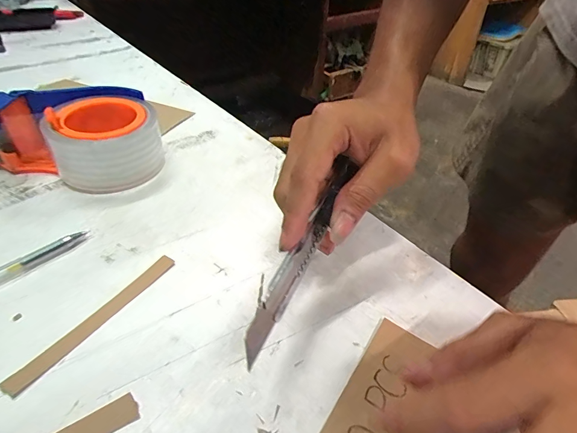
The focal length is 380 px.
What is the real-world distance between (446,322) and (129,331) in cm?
20.2

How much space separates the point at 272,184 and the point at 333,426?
0.218 meters

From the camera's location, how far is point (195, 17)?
112.5 centimetres

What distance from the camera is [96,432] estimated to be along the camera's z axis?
0.197 metres

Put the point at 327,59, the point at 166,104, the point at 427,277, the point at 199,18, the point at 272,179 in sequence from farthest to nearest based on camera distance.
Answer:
the point at 327,59 > the point at 199,18 > the point at 166,104 > the point at 272,179 > the point at 427,277

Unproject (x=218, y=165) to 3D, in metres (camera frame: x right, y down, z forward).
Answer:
(-0.070, -0.051, 0.388)

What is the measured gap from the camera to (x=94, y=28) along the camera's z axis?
0.731m

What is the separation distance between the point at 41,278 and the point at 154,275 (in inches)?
3.06

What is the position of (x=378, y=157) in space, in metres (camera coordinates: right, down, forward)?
(0.058, -0.038, 0.243)

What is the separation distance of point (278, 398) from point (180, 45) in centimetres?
114.7

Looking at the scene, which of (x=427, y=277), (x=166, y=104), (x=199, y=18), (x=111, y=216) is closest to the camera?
(x=427, y=277)

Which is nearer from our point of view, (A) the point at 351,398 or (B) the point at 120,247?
(A) the point at 351,398

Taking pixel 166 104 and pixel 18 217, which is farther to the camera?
pixel 166 104

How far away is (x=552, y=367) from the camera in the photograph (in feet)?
0.470

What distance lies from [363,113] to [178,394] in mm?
201

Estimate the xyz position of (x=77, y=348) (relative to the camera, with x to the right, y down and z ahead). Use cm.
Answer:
(-12.5, 7.9, 23.1)

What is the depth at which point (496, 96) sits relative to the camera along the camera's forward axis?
54.4cm

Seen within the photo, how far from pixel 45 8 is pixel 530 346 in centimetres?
112.9

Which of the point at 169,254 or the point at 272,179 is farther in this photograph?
the point at 272,179

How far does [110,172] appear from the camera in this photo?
33.6 centimetres

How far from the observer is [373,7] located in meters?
1.470

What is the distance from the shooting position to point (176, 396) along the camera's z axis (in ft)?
0.691

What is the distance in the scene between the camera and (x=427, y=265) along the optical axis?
285mm
